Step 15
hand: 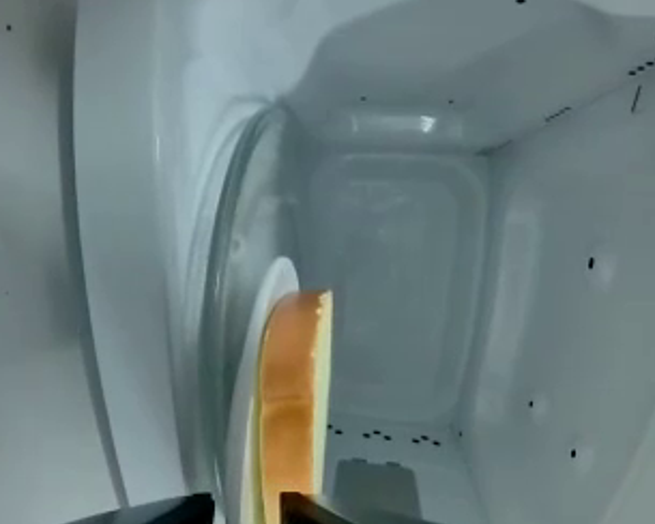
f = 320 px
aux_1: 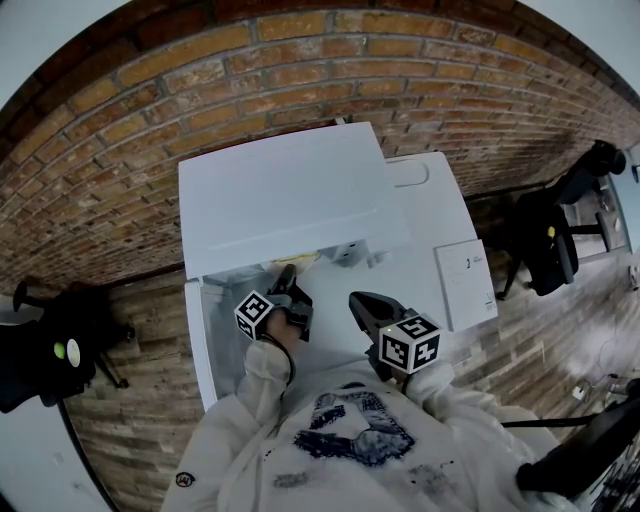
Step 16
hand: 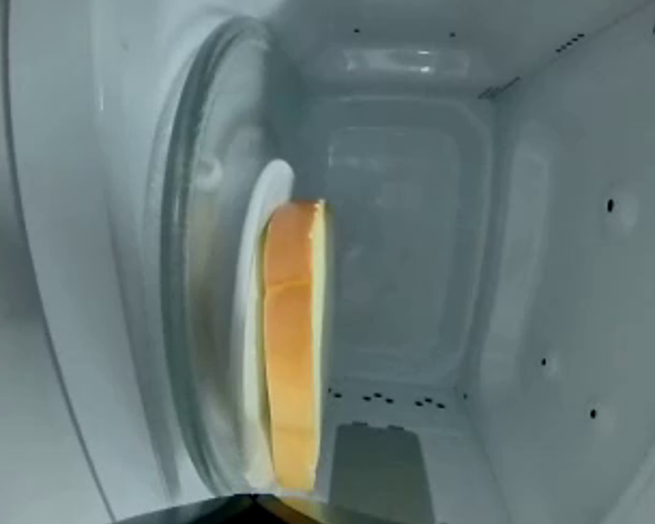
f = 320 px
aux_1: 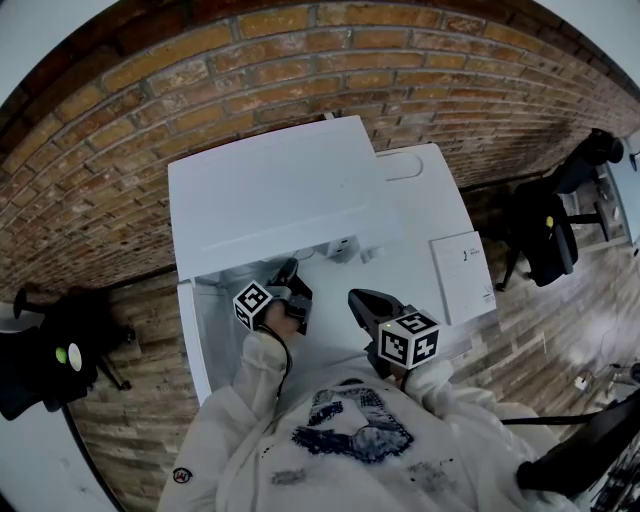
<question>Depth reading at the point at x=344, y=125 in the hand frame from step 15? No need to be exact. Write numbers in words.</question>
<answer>Twenty-nine centimetres</answer>
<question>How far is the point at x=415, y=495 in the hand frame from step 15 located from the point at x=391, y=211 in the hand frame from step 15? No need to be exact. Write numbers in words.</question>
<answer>Twenty-seven centimetres</answer>
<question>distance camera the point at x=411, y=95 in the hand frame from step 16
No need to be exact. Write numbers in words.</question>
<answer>Twenty-nine centimetres</answer>
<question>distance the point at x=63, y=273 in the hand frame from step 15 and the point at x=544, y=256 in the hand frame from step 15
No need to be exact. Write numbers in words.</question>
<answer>Thirty-two centimetres</answer>
